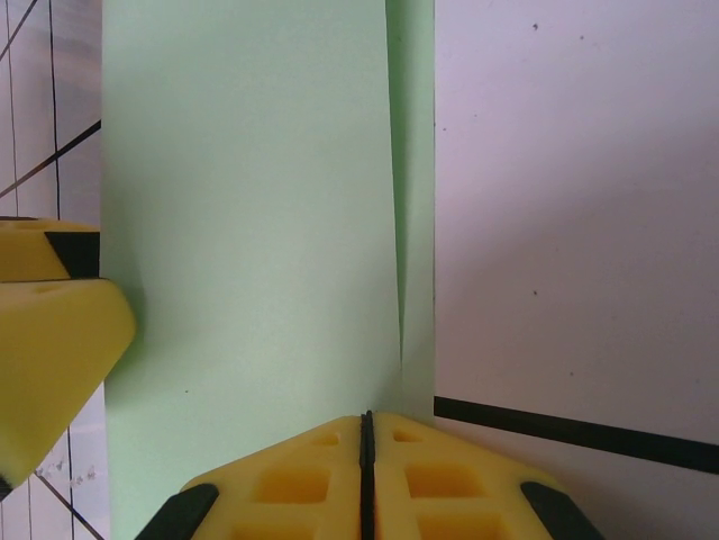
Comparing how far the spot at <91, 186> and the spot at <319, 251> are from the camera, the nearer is the spot at <319, 251>.
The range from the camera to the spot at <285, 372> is 112 mm.
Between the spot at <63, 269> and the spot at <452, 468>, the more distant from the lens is the spot at <63, 269>.
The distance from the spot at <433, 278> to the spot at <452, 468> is 34 mm.
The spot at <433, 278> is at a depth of 87 mm.
